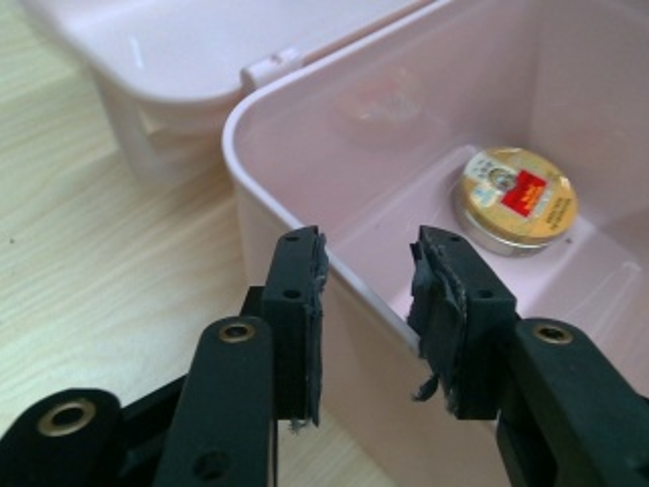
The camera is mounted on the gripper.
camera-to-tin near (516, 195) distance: 0.260 metres
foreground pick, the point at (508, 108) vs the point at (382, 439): The point at (382, 439)
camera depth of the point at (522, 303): 0.249 metres
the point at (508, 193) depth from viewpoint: 0.260 metres
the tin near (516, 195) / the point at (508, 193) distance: 0.005 metres
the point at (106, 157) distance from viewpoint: 0.279 metres
